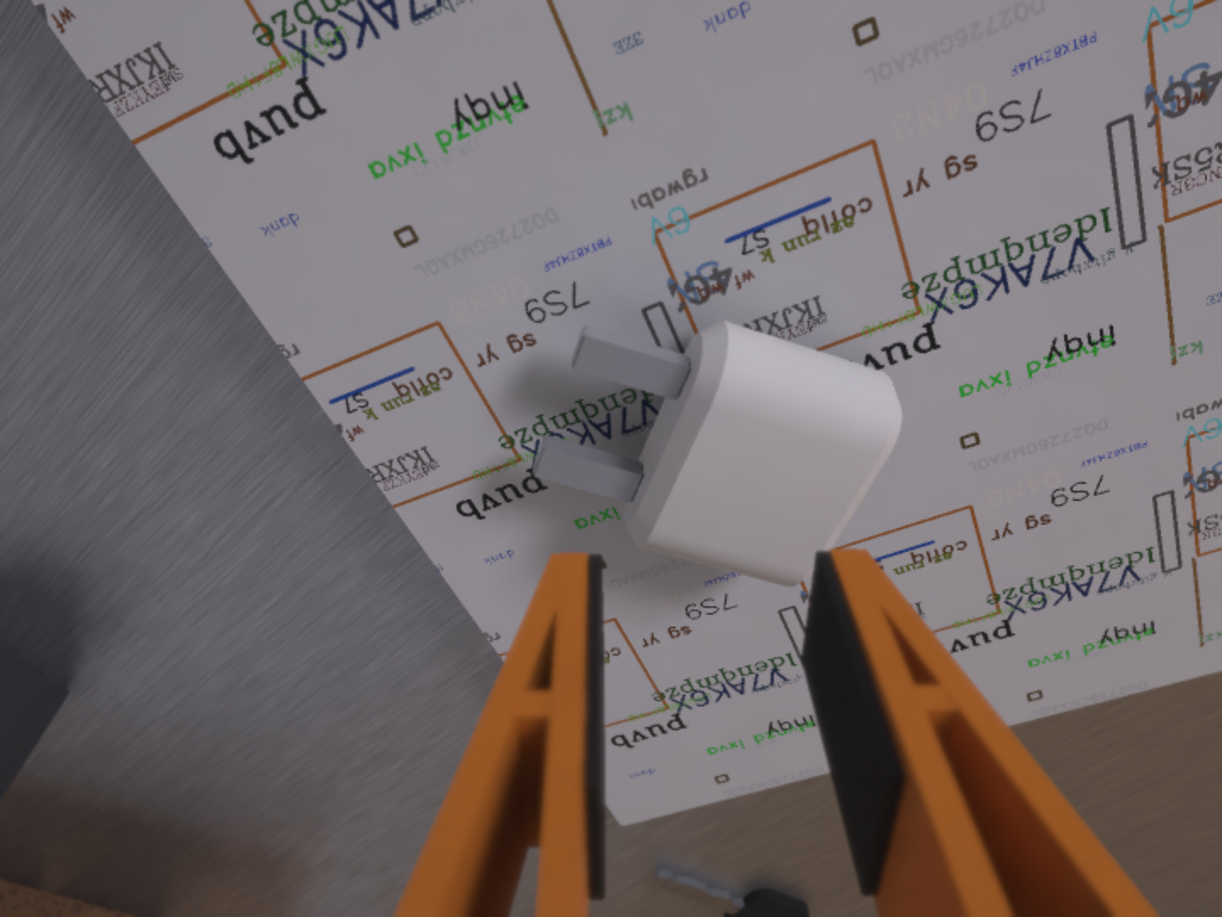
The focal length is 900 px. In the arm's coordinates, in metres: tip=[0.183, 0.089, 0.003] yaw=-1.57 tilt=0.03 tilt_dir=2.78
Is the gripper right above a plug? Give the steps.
Plug: at (737, 447)
Where the gripper would land: (675, 364)
Offset right in the image: about 0.010 m
Offset up in the image: about -0.011 m
Image right, in the arm's axes = (cos(yaw), sin(yaw)) = (cos(-1.57), sin(-1.57)) = (0.001, -1.000)
Image up, in the arm's axes = (-sin(yaw), cos(yaw)) = (1.000, 0.001)
Move = offset right * image right + offset up * image up = 0.010 * (0.001, -1.000) + (-0.011) * (1.000, 0.001) = (-0.011, -0.010) m
Target = tip + move = (0.183, 0.089) + (-0.011, -0.010) = (0.172, 0.079) m
Length of the move = sqrt((-0.011)^2 + (-0.010)^2) = 0.015 m
Lined up (within 0.02 m)? 0.015 < 0.02, so yes
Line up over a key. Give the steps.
Key: at (732, 905)
Where the gripper would land: (675, 364)
Offset right in the image: about 0.024 m
Offset up in the image: about -0.190 m
Image right, in the arm's axes = (cos(yaw), sin(yaw)) = (cos(-1.57), sin(-1.57)) = (0.001, -1.000)
Image up, in the arm's axes = (-sin(yaw), cos(yaw)) = (1.000, 0.001)
Move = offset right * image right + offset up * image up = 0.024 * (0.001, -1.000) + (-0.190) * (1.000, 0.001) = (-0.190, -0.024) m
Target = tip + move = (0.183, 0.089) + (-0.190, -0.024) = (-0.007, 0.065) m
Length of the move = sqrt((-0.190)^2 + (-0.024)^2) = 0.192 m
Lined up before the move (within 0.02 m)? 0.192 >= 0.02, so no
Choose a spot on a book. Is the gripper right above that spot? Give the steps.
Book: at (769, 206)
Where the gripper would land: (675, 364)
Offset right in the image: about 0.015 m
Offset up in the image: about 0.021 m
Image right, in the arm's axes = (cos(yaw), sin(yaw)) = (cos(-1.57), sin(-1.57)) = (0.001, -1.000)
Image up, in the arm's axes = (-sin(yaw), cos(yaw)) = (1.000, 0.001)
Move = offset right * image right + offset up * image up = 0.015 * (0.001, -1.000) + 0.021 * (1.000, 0.001) = (0.021, -0.015) m
Target = tip + move = (0.183, 0.089) + (0.021, -0.015) = (0.204, 0.074) m
Length of the move = sqrt(0.021^2 + (-0.015)^2) = 0.026 m
Lined up (within 0.02 m)? 0.026 >= 0.02, so no
